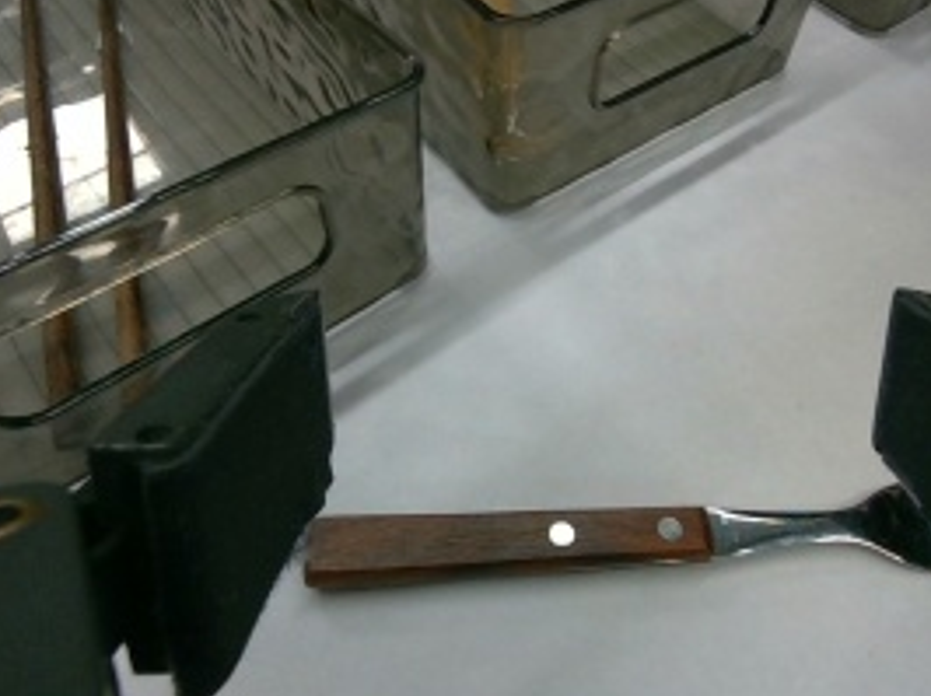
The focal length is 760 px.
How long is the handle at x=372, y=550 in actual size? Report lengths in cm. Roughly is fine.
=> 10 cm.
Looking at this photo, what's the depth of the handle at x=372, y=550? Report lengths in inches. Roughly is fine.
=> 7 in.
